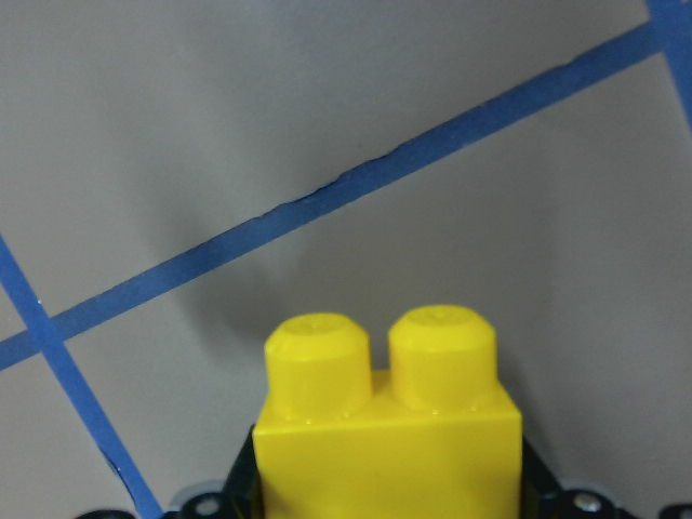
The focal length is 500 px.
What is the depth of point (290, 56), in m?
0.163
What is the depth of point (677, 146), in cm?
16.2
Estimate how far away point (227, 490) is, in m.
0.113
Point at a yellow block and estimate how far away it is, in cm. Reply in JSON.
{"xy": [386, 443], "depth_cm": 11.8}
